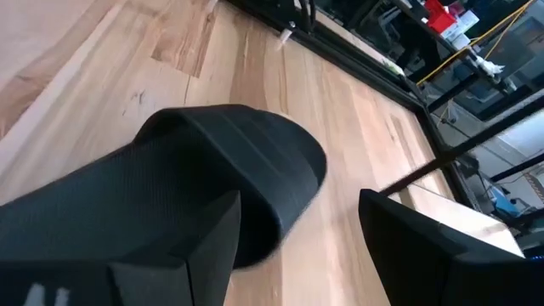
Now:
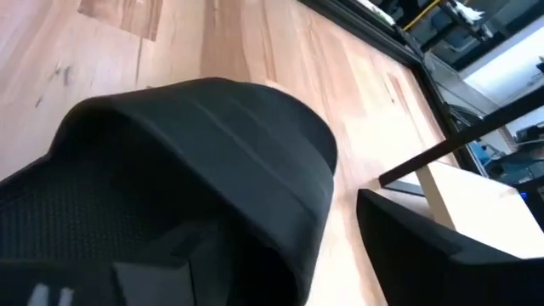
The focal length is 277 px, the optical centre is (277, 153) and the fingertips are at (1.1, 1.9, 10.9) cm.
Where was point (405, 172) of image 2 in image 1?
[392, 192]
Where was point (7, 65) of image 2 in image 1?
[108, 88]
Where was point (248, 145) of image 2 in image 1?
[255, 147]
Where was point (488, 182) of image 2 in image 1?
[474, 213]
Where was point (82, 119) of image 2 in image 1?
[158, 121]
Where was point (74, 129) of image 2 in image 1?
[151, 127]
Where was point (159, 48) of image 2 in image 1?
[201, 83]
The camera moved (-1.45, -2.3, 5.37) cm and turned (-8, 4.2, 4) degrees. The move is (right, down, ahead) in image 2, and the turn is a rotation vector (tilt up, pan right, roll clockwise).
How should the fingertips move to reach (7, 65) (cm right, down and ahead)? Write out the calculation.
Match in image 1: (108, 88)
Lens distortion: small
Without the rotation = (108, 88) rotated by (8, -4.2, -4) degrees = (65, 55)
Shift in x = 65 - 7 = 58 px
Pixels from centre = 65 - 277 = -212 px
Depth = (focal length · move right - pixels from centre · move ahead) / shift = (277 · (-1.45) - (-212) · 5.37) / 58 = (-401.65 - (-1138.44)) / 58 = 736.79 / 58 = 12.7 cm
Right of the camera ≈ -12.6 cm
Down from the camera ≈ -4.1 cm
From the fingertips = (right, down, depth) - fingertips = (-12.6, -4.1, 12.7) - (1.1, 1.9, 10.9) = (-13.7, -6.0, 1.8) cm
Would closing now pinch that exact spot? no
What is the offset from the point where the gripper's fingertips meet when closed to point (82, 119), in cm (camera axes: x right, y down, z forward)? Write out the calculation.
Match in image 1: (158, 121)
Lens distortion: small
Without the rotation = (158, 121) rotated by (8, -4.2, -4) degrees = (126, 89)
Shift in x = 126 - 82 = 44 px
Pixels from centre = 126 - 277 = -151 px
Depth = (focal length · move right - pixels from centre · move ahead) / shift = (277 · (-1.45) - (-151) · 5.37) / 44 = (-401.65 - (-810.87)) / 44 = 409.22 / 44 = 9.3 cm
Right of the camera = (x - centre x) · depth / focal length = (82 - 277) · 9.3 / 277 = -6.5 cm
Down from the camera = (y - centre y) · depth / focal length = (119 - 153) · 9.3 / 277 = -1.1 cm
From the fingertips = (right, down, depth) - fingertips = (-6.5, -1.1, 9.3) - (1.1, 1.9, 10.9) = (-7.6, -3.0, -1.6) cm
Would closing now pinch that exact spot? no
